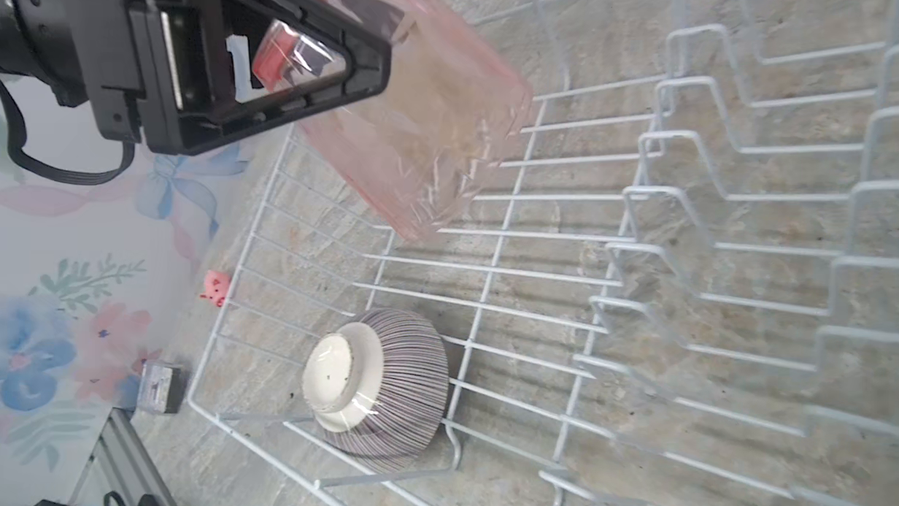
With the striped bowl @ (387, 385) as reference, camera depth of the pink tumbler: closer.
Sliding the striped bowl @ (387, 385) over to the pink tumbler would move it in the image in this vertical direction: up.
